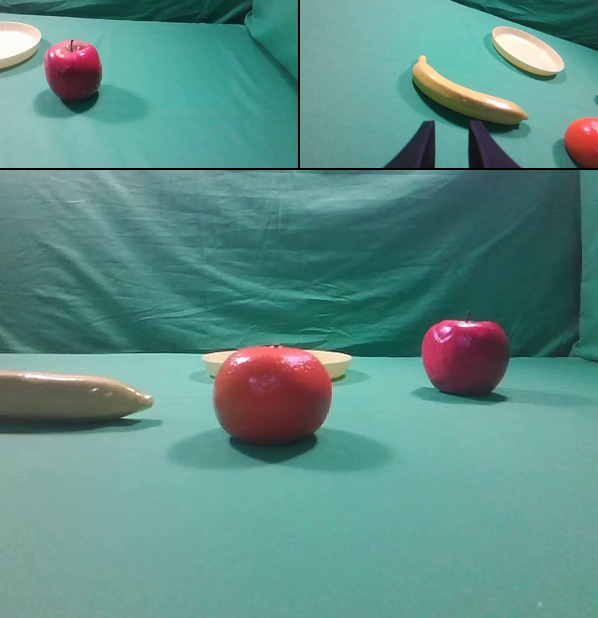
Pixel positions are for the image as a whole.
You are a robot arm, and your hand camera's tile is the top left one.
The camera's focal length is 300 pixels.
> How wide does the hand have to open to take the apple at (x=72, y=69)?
7.2 cm
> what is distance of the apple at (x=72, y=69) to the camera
37.0 cm
